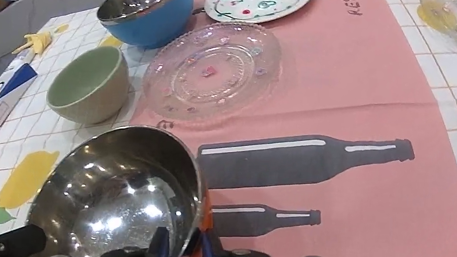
How wide does the green bowl measure? A rough figure will do. I'd estimate 85 mm.
depth of the pink runner
A rough figure will do. The camera is 253 mm from the pink runner.
Find the distance between the green bowl and the camera. A rough figure will do. Somewhere near 298 mm.
